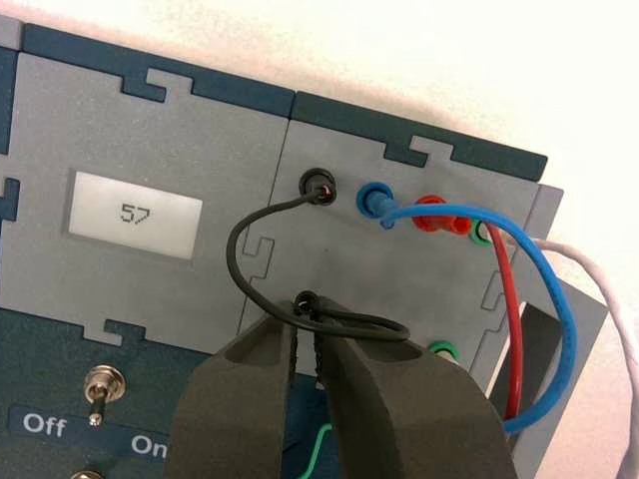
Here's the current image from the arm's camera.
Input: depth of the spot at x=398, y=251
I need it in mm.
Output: 171
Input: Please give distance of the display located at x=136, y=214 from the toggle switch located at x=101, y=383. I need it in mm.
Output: 72
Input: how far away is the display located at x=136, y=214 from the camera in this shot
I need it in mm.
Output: 158
